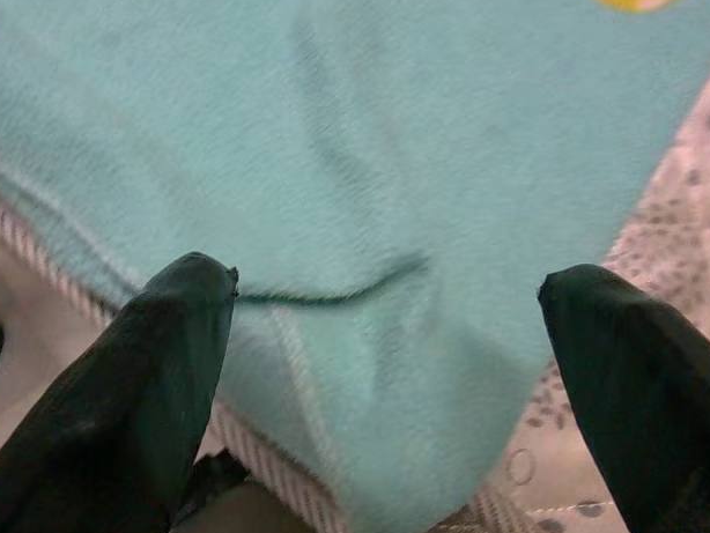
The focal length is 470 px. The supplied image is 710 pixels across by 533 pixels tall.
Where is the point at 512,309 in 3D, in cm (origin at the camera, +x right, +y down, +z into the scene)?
(5.1, 1.4, 15.5)

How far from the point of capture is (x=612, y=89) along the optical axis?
0.193 m

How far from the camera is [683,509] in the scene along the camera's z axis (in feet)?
0.206

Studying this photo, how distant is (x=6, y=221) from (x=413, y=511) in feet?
0.511

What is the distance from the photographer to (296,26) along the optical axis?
171mm

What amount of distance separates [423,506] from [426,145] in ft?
0.379

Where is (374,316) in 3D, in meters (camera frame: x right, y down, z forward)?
(0.006, 0.015, 0.145)

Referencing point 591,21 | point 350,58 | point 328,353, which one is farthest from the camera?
point 591,21

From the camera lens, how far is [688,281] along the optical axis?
18.0 cm

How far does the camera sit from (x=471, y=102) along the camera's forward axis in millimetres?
176

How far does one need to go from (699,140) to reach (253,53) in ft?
0.605

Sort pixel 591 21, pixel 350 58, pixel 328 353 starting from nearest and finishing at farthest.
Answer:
pixel 328 353, pixel 350 58, pixel 591 21

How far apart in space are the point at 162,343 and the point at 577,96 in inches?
7.32

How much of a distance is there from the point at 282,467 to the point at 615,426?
0.107 metres

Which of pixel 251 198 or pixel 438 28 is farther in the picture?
pixel 438 28

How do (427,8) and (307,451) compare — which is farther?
(427,8)

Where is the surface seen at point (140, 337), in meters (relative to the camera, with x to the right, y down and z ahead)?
(-0.030, 0.010, 0.066)

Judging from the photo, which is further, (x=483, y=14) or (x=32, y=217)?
(x=483, y=14)

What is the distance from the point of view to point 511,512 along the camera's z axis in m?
0.143

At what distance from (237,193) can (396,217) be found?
0.051 metres

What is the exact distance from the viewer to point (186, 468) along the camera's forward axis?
3.05 inches

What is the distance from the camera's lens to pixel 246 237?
14.5 centimetres

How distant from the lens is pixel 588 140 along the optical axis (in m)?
0.183
